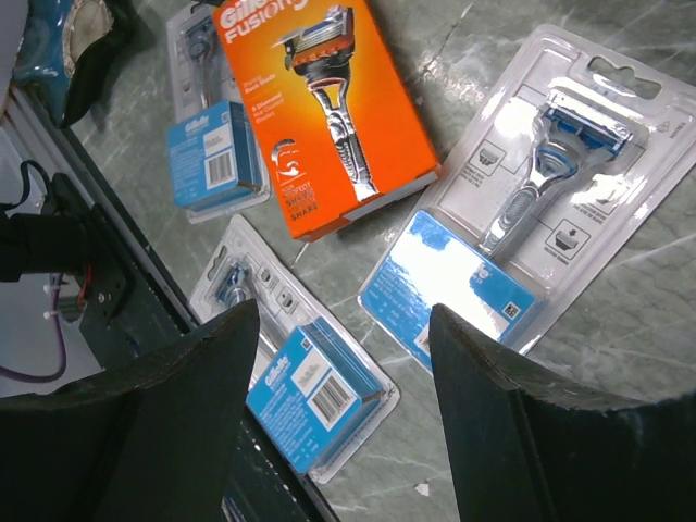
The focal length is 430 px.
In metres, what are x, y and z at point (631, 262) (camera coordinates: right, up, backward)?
(0.136, -0.002, -0.209)

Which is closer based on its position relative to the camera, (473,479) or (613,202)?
(473,479)

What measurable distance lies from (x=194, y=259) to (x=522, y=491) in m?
0.366

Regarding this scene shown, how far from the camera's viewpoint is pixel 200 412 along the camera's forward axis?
96 mm

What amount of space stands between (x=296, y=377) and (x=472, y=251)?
14.9 cm

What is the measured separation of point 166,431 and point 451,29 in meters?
0.263

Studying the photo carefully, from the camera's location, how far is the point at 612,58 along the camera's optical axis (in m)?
0.212

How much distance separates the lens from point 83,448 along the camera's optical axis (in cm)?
5.6

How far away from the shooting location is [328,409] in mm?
279

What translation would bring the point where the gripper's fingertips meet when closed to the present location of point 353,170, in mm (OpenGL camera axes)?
(4, 71, -104)

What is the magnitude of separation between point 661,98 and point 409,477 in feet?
0.836

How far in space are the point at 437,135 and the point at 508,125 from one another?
0.042m

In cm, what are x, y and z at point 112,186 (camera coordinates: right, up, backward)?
(-26.4, 7.8, -45.9)

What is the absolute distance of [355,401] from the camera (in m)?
0.269

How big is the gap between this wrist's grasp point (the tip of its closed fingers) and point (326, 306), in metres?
0.160

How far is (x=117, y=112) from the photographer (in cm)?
45.3

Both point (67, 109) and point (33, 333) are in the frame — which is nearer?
point (67, 109)

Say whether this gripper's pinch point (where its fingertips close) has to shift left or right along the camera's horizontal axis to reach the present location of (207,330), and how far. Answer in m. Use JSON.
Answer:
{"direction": "left", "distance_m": 0.035}

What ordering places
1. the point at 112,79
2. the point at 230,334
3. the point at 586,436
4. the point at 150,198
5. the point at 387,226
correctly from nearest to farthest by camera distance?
the point at 586,436 → the point at 230,334 → the point at 387,226 → the point at 150,198 → the point at 112,79

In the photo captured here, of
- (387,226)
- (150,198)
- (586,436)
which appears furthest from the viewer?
(150,198)

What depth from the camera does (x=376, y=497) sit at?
0.287 metres

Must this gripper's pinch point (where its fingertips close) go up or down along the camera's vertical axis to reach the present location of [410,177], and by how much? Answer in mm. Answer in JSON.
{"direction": "up", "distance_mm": 64}

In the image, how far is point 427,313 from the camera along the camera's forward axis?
0.242 meters

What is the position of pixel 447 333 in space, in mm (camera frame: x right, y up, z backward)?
(25, -20, -116)

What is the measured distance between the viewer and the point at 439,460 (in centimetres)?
26.2

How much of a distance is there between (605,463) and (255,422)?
34.5 cm

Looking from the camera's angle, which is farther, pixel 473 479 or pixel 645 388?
pixel 645 388
